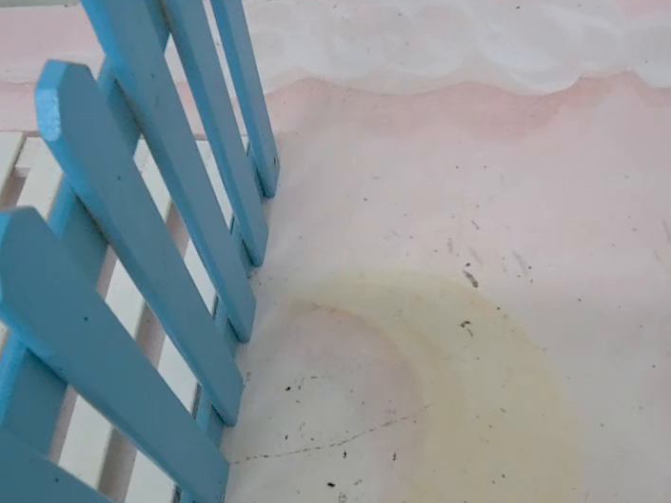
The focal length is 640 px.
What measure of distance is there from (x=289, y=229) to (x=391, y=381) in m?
0.089

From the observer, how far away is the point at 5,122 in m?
0.367

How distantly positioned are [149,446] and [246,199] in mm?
122

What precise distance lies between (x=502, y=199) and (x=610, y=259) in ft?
0.178

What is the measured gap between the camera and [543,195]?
317 mm

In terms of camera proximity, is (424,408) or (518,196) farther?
(518,196)

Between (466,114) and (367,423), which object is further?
(466,114)

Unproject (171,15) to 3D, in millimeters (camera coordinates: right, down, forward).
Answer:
(-50, -66, 198)

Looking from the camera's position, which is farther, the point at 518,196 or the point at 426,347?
the point at 518,196

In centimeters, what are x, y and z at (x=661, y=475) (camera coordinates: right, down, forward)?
(12.2, 8.0, 24.6)

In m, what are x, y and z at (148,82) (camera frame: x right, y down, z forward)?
(-0.051, -0.042, 0.175)

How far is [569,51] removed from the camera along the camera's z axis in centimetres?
36.5

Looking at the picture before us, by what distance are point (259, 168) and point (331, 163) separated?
0.045 m

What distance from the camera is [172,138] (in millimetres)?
192

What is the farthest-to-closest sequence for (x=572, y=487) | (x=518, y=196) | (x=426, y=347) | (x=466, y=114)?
(x=466, y=114)
(x=518, y=196)
(x=426, y=347)
(x=572, y=487)

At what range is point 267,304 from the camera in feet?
0.970

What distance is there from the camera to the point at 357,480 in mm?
251

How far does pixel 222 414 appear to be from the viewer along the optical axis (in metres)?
0.252

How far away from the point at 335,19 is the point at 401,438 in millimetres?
238

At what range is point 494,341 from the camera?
27.9cm

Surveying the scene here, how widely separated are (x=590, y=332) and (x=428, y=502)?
0.322 ft

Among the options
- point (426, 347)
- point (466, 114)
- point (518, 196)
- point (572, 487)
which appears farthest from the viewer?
point (466, 114)

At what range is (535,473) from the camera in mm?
249
